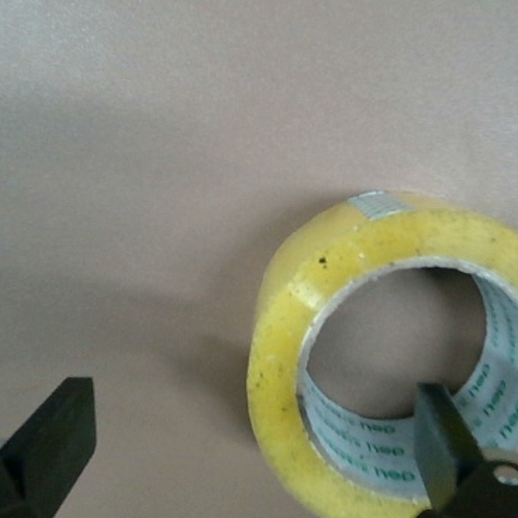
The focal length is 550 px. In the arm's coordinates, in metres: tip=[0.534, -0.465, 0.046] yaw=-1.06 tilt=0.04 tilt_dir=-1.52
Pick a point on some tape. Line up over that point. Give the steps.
Tape: at (300, 386)
Spot straight below the gripper: (256, 407)
Offset right in the picture ≈ 0.014 m
Offset up in the picture ≈ 0.006 m
Picture right, in the arm's axes = (cos(yaw), sin(yaw)) = (cos(-1.06), sin(-1.06)) = (0.489, -0.872)
Picture up, in the arm's axes = (-sin(yaw), cos(yaw)) = (0.872, 0.489)
Move = offset right × picture right + offset up × picture up = 0.014 × (0.489, -0.872) + 0.006 × (0.872, 0.489) = (0.012, -0.009) m
Target = tip + move = (0.534, -0.465) + (0.012, -0.009) = (0.546, -0.474) m
Distance to move = √(0.012² + (-0.009)²) = 0.015 m
Lined up before moving (within 0.02 m)? 0.015 < 0.02, so yes
